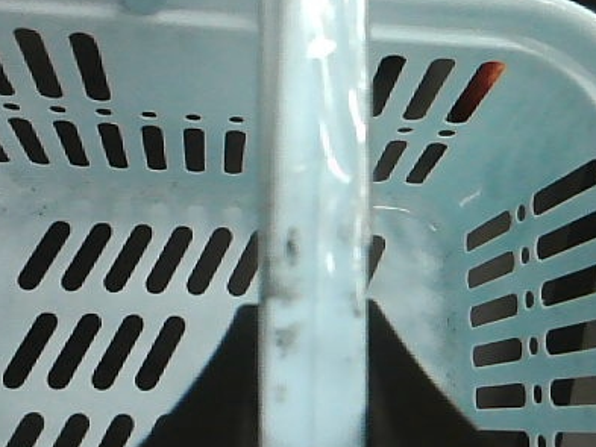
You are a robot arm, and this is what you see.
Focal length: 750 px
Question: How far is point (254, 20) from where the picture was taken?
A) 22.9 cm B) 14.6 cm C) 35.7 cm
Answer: A

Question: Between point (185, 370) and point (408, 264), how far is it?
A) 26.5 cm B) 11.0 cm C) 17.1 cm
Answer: B

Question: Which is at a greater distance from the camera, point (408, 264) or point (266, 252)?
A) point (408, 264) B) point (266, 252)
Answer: A

